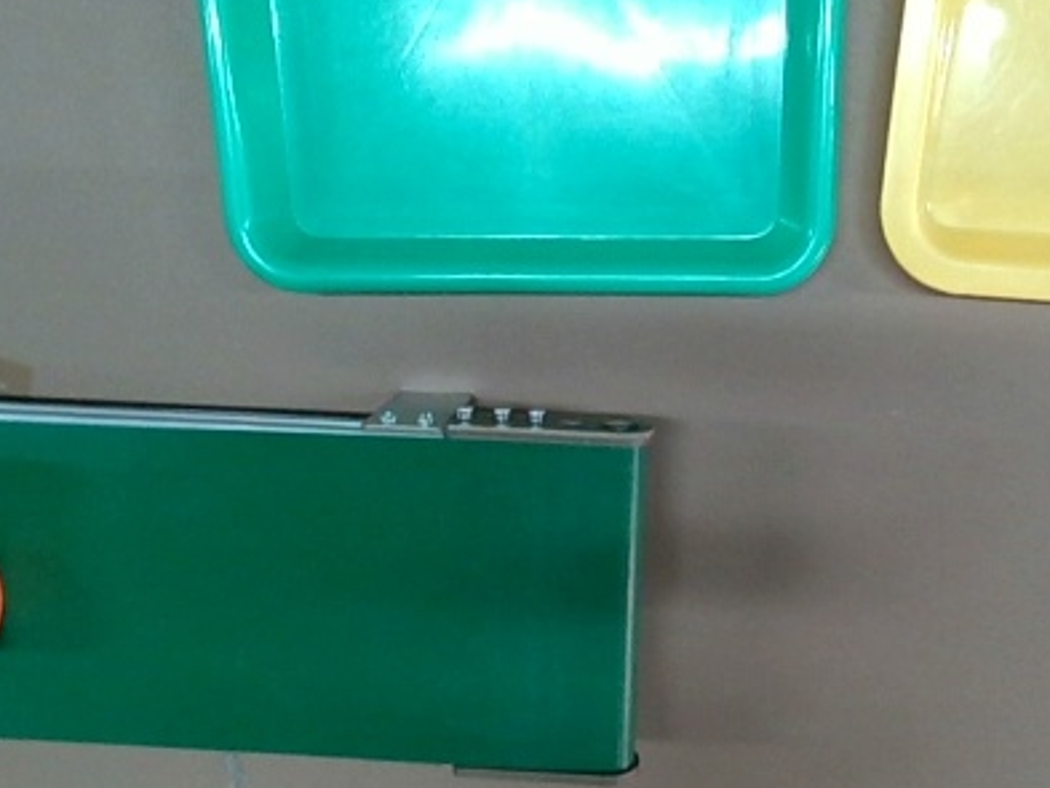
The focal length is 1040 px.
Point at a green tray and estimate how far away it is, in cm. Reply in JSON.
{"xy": [490, 81], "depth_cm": 42.9}
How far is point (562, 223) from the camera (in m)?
0.447
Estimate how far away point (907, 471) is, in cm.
47.7
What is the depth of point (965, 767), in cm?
52.7
